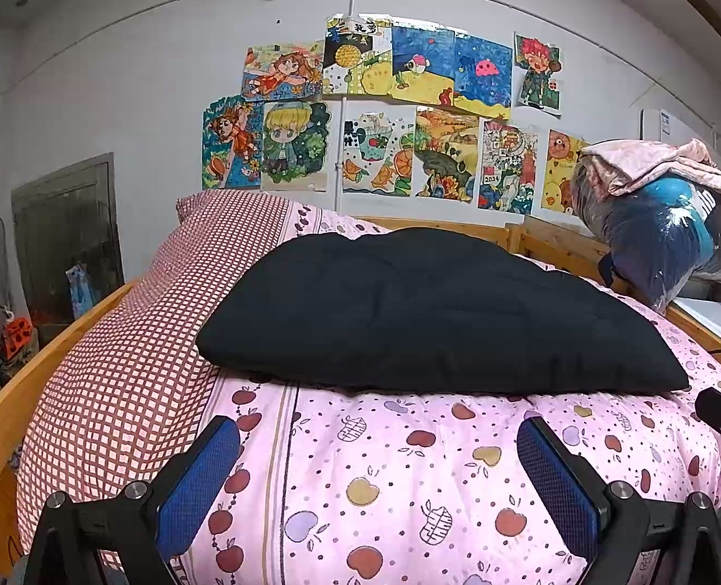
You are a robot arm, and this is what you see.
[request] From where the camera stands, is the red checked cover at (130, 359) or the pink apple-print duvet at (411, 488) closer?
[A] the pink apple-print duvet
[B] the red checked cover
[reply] A
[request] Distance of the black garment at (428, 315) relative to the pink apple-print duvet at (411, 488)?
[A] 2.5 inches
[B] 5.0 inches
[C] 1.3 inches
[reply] B
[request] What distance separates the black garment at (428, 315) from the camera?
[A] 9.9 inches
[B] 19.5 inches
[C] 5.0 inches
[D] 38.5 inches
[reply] A
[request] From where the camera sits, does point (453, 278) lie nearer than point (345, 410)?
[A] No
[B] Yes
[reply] A
